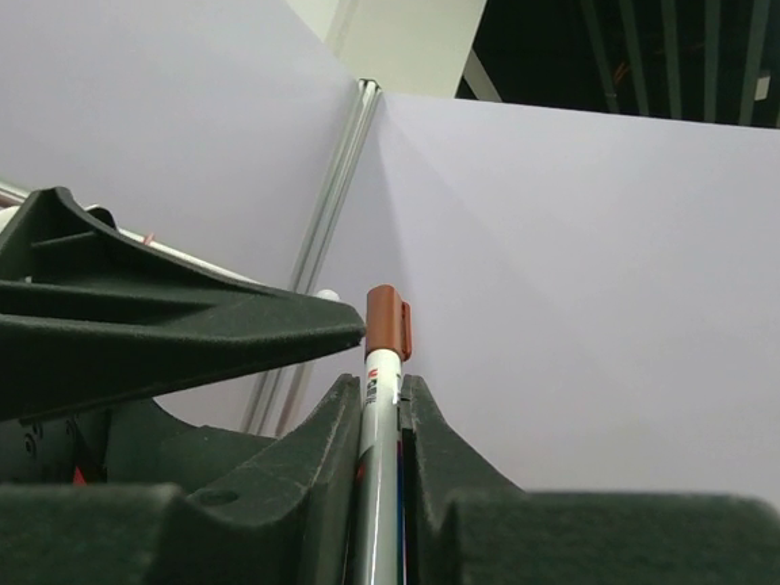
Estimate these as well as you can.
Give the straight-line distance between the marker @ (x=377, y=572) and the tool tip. Close to 2.4 inches.
